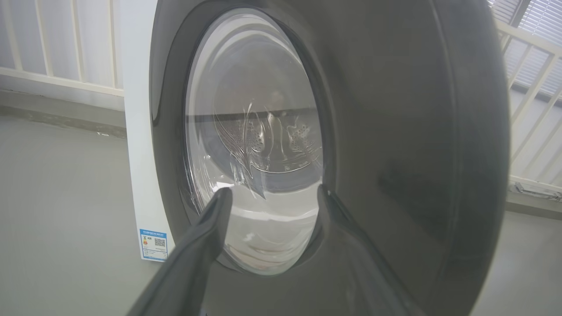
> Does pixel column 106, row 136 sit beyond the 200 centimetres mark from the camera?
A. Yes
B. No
B.
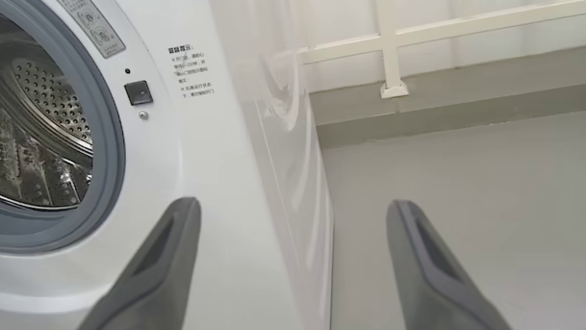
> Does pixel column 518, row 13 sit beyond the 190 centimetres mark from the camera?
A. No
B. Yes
A.
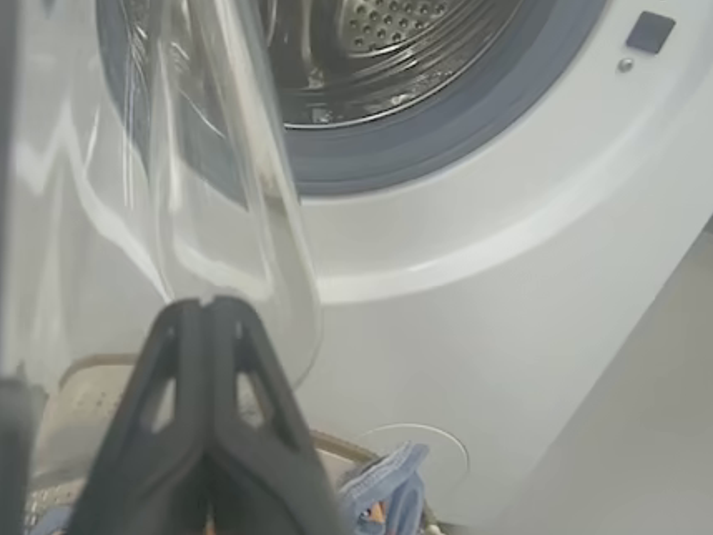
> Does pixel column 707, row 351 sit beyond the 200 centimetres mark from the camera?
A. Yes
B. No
B.
